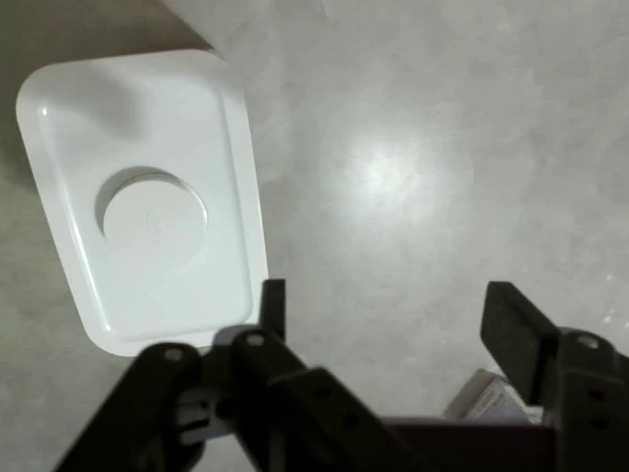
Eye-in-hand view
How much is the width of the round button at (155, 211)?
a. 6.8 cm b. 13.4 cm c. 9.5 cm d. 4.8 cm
d.
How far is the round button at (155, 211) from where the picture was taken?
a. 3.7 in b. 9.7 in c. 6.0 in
b.
